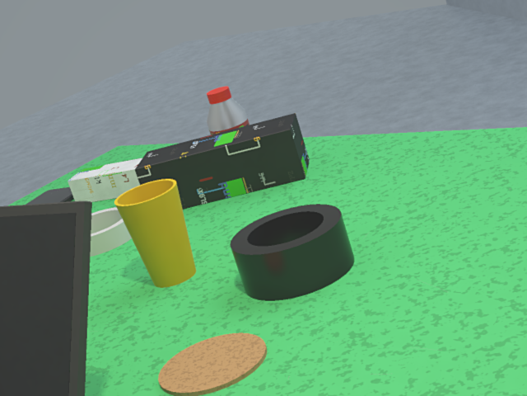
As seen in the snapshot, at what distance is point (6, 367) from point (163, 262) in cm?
26.7

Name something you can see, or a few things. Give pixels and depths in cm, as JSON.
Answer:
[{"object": "coaster", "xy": [212, 365], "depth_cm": 91.0}]

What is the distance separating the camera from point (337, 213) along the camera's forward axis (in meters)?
1.032

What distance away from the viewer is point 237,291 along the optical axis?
1053mm

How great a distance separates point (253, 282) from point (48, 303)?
22.8 cm

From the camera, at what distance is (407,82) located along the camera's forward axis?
463.8 cm

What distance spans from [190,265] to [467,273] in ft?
1.021

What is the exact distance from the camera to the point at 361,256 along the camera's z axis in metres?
1.045

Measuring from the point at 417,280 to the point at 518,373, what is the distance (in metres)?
0.202

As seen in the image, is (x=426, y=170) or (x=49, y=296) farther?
(x=426, y=170)

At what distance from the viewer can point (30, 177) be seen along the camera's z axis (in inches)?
198.73

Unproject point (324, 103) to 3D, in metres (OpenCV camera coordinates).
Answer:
(0.262, -0.408, 4.717)

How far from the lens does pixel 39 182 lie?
4.901m

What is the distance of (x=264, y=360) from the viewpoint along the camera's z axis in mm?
898

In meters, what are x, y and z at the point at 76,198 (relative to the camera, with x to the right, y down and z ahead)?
(-0.259, 0.001, 1.512)

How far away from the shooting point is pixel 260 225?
3.495ft

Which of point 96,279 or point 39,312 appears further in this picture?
point 96,279
